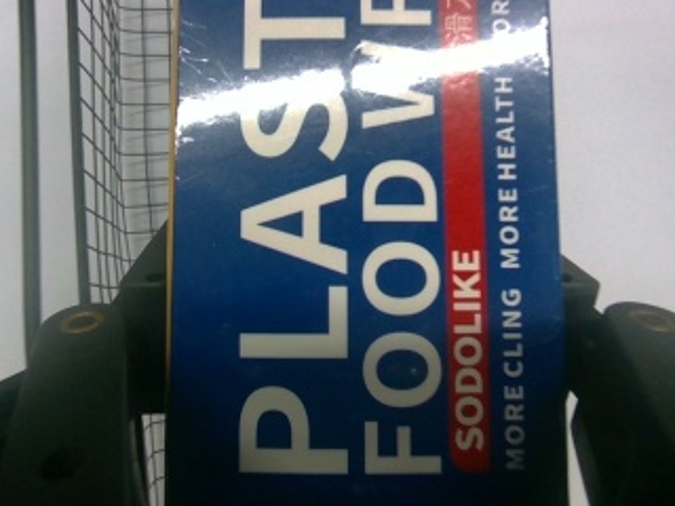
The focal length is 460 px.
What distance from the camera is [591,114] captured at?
261 millimetres

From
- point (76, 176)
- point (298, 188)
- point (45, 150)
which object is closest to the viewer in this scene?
point (298, 188)

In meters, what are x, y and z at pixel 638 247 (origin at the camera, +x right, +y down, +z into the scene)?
(0.161, -0.003, 0.256)

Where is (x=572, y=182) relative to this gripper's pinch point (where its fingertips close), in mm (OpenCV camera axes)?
(124, -40, 143)

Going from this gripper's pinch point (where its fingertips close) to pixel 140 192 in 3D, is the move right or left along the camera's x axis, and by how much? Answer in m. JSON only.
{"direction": "left", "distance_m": 0.101}

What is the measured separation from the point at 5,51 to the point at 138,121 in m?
0.08

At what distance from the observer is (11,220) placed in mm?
213

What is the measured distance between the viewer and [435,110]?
0.07m

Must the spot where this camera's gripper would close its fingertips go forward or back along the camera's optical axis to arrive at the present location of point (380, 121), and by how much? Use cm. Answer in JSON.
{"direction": "back", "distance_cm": 4.1}

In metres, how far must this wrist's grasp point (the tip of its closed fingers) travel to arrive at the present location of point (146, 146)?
0.16

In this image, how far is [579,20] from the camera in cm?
26.6

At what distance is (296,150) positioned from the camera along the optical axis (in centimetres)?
7.0

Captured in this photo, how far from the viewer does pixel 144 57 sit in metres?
0.23

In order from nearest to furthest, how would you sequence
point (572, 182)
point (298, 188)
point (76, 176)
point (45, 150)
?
point (298, 188) → point (76, 176) → point (45, 150) → point (572, 182)

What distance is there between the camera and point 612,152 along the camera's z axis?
26.0cm

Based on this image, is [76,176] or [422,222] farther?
[76,176]

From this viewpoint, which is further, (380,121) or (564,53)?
(564,53)

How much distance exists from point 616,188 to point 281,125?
0.813 feet

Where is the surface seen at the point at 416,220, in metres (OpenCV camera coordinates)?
(0.012, -0.005, 0.070)

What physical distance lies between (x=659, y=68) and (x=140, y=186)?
0.963ft

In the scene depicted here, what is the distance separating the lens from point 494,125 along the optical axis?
0.07 meters

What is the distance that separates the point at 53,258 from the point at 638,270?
0.30m

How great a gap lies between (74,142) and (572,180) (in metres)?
0.24

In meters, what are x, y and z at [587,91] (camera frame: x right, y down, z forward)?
(0.138, -0.089, 0.262)

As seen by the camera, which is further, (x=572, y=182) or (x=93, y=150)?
(x=572, y=182)

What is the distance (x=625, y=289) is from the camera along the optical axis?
0.829ft
